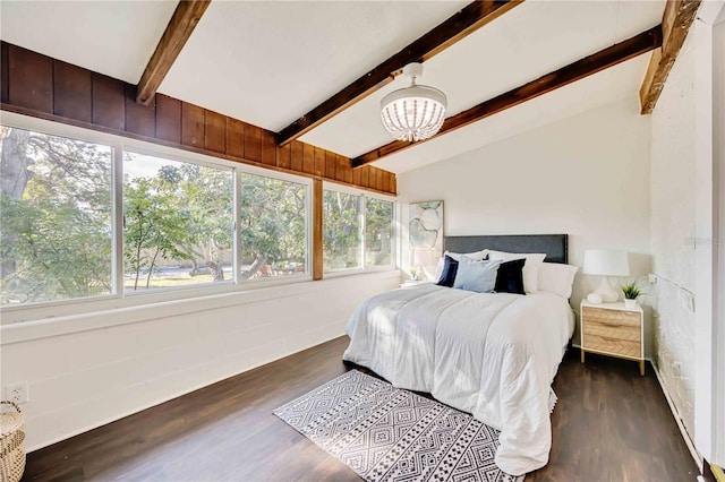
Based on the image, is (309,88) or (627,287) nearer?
(309,88)

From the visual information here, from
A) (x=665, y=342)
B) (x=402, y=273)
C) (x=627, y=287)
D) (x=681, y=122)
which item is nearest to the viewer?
(x=681, y=122)

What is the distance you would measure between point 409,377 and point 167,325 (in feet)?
6.39

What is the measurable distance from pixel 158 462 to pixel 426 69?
10.5 ft

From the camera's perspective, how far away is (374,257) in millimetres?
4754

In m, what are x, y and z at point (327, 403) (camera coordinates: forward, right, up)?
(2.29, -0.26, -1.22)

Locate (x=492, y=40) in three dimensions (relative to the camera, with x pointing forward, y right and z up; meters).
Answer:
(2.19, 0.93, 1.45)

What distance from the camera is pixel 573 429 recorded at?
198cm

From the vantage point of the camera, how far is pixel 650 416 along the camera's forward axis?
2.11 m

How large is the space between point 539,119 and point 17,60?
4490mm

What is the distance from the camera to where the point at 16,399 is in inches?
69.3

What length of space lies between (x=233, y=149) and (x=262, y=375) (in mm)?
2107

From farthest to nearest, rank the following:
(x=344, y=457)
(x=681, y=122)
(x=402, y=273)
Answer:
(x=402, y=273), (x=681, y=122), (x=344, y=457)

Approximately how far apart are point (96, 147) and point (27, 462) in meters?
1.95

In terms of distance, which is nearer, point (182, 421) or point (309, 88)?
point (182, 421)

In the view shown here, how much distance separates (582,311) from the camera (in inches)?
118

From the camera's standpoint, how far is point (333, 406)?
2248 mm

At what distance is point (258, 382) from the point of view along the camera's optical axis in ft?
8.70

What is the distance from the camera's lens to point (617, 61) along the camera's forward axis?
240 centimetres

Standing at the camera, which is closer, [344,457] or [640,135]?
[344,457]

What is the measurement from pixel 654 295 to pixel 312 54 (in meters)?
3.82

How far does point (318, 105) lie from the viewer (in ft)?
9.12

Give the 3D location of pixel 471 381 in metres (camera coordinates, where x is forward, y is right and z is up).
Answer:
(2.13, 0.76, -0.98)
